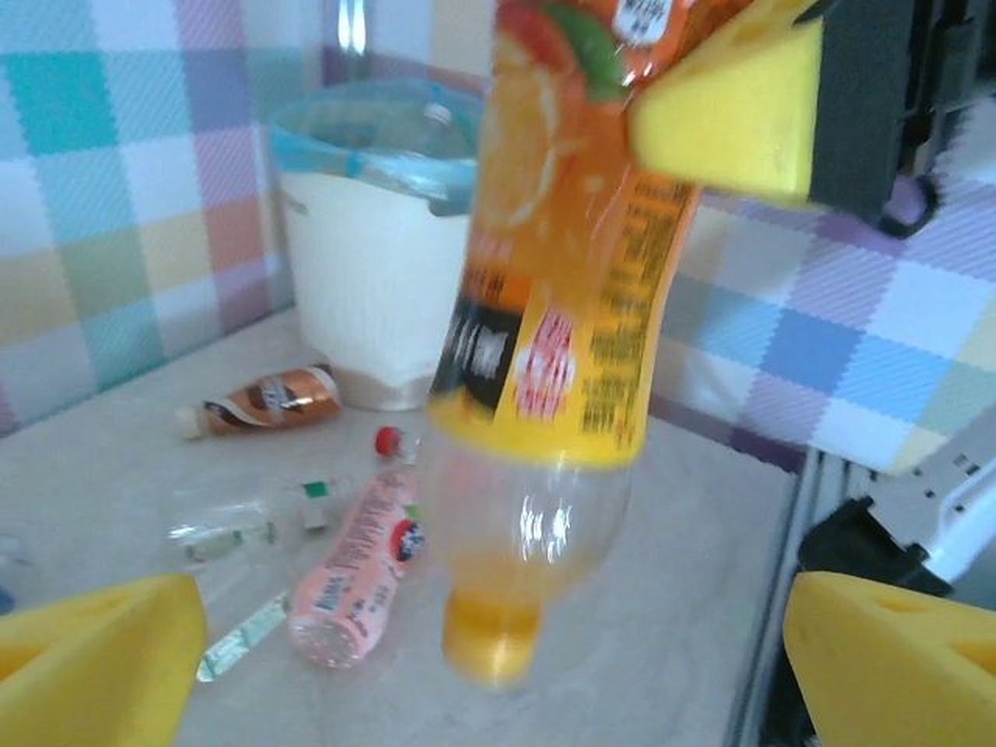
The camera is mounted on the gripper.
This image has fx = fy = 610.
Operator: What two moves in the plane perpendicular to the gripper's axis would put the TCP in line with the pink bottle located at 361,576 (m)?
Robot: left: 0.094 / down: 0.260
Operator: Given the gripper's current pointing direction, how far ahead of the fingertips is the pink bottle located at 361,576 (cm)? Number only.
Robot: 27.3
